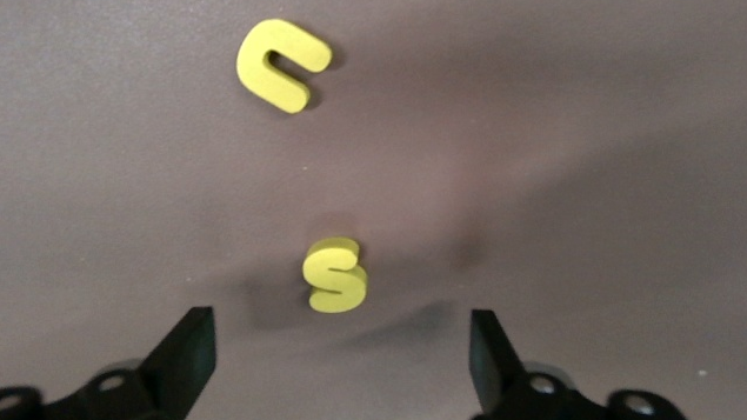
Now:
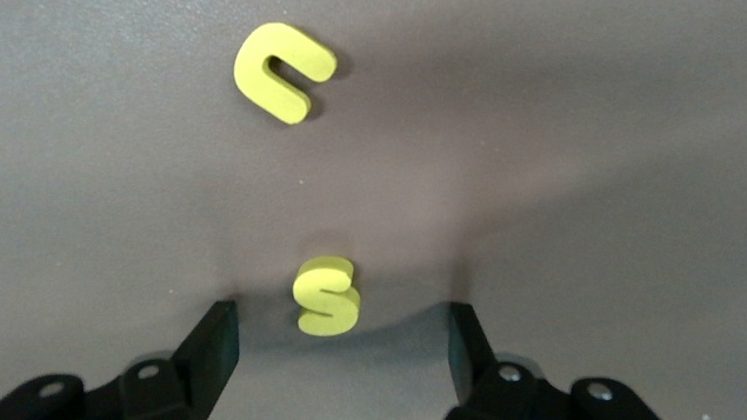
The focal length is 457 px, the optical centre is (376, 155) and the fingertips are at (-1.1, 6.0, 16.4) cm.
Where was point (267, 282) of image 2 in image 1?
[278, 265]
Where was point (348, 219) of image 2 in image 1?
[352, 201]
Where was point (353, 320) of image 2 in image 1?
[361, 296]
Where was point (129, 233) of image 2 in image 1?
[146, 226]
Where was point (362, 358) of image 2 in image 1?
[373, 334]
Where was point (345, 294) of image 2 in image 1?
[352, 272]
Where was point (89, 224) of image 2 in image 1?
[109, 220]
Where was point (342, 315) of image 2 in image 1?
[351, 292]
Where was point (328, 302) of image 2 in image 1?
[336, 280]
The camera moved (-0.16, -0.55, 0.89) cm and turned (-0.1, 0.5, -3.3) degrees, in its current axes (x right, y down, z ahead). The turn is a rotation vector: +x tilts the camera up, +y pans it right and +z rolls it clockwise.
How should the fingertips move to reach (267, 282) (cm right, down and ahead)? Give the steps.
In image 1: (278, 265)
Lens distortion: small
With the camera's turn undone = (278, 265) rotated by (0.1, -0.5, 3.3) degrees = (268, 258)
Parallax in y = 258 − 282 = -24 px
Pixels from centre = 258 − 155 = 103 px
Depth = (focal length × move down − pixels from centre × move ahead) / parallax = (457 × (-0.55) − 103 × 0.89) / (-24) = (-251.35 − 91.67) / (-24) = -343.02 / (-24) = 14.3 cm
Right of the camera = (x − centre x) × depth / focal length = (267 − 376) × 14.3 / 457 = -3.4 cm
Down from the camera = (y − centre y) × depth / focal length = (282 − 155) × 14.3 / 457 = 4.0 cm
From the fingertips = (right, down, depth) − fingertips = (-3.4, 4.0, 14.3) − (-1.1, 6.0, 16.4) = (-2.3, -2.0, -2.1) cm
Between the fingers? no
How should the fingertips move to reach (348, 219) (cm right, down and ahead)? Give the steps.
In image 1: (352, 201)
Lens distortion: small
With the camera's turn undone = (352, 201) rotated by (0.1, -0.5, 3.3) degrees = (345, 199)
Parallax in y = 199 − 219 = -20 px
Pixels from centre = 199 − 155 = 44 px
Depth = (focal length × move down − pixels from centre × move ahead) / parallax = (457 × (-0.55) − 44 × 0.89) / (-20) = (-251.35 − 39.16) / (-20) = -290.51 / (-20) = 14.5 cm
Right of the camera = (x − centre x) × depth / focal length = (348 − 376) × 14.5 / 457 = -0.9 cm
Down from the camera = (y − centre y) × depth / focal length = (219 − 155) × 14.5 / 457 = 2.0 cm
From the fingertips = (right, down, depth) − fingertips = (-0.9, 2.0, 14.5) − (-1.1, 6.0, 16.4) = (0.2, -4.0, -1.9) cm
Between the fingers? no
